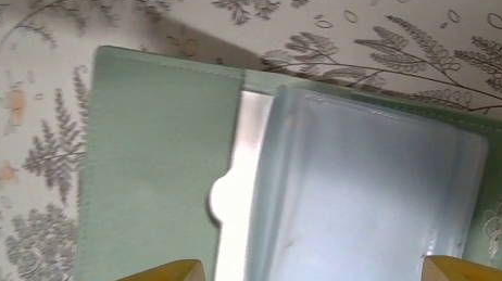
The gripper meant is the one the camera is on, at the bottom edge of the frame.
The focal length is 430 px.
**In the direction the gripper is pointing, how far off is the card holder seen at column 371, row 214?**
4.9cm

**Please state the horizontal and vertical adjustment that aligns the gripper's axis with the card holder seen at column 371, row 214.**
2.1cm to the right, then 2.1cm down

